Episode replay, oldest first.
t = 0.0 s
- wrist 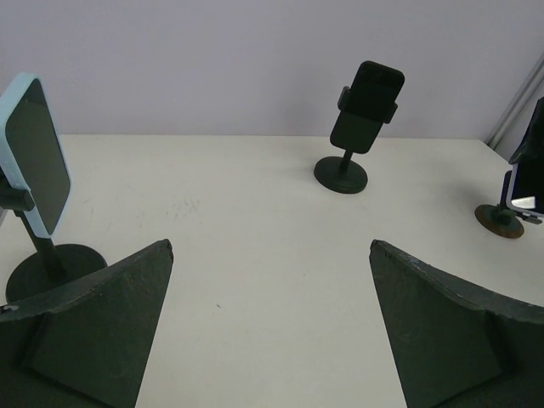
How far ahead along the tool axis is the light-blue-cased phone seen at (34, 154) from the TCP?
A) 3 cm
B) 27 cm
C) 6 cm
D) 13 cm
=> D
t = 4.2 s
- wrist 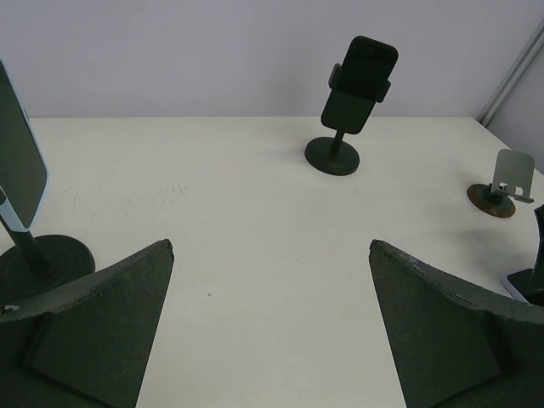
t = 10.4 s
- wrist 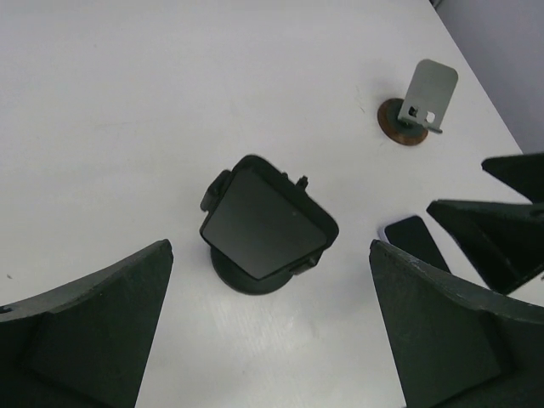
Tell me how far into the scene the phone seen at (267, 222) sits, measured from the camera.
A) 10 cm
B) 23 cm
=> B
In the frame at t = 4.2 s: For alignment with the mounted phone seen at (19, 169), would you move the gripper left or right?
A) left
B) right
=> A
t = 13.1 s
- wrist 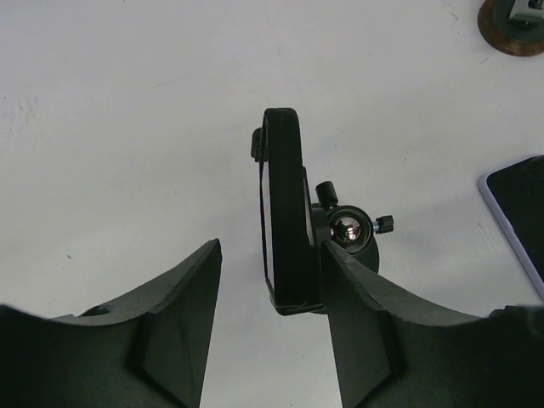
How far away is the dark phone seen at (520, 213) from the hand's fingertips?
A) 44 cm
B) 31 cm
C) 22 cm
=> B
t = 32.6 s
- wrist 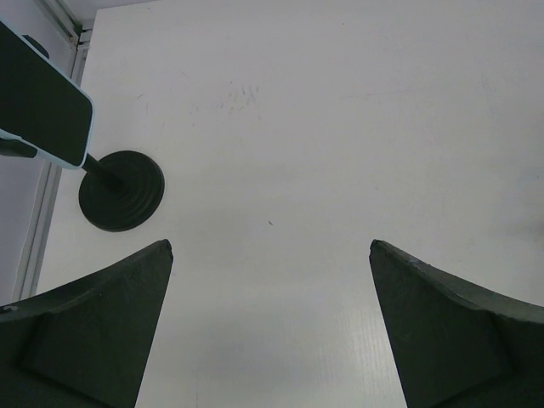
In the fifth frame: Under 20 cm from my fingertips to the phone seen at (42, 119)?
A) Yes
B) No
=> B
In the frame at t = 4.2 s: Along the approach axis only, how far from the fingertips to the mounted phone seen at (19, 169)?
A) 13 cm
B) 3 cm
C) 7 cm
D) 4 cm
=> A
